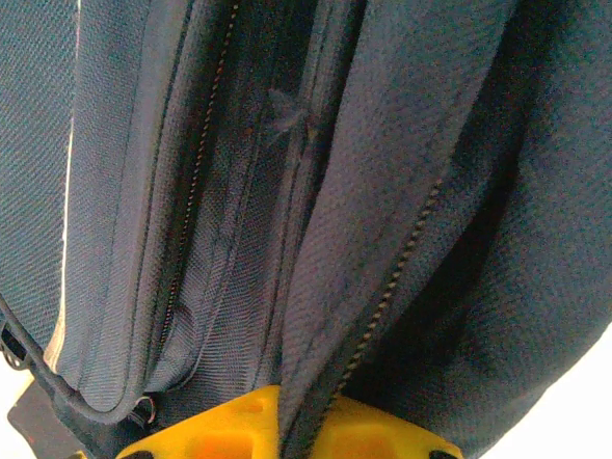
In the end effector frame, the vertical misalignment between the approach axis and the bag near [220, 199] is 4.0 centimeters up.
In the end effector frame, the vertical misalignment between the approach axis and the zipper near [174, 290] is 1.5 centimeters up.
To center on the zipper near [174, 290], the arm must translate left.
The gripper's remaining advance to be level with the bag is 2.8 centimeters.
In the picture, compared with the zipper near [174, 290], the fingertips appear lower.
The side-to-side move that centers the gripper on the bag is 1.5 centimeters to the left.
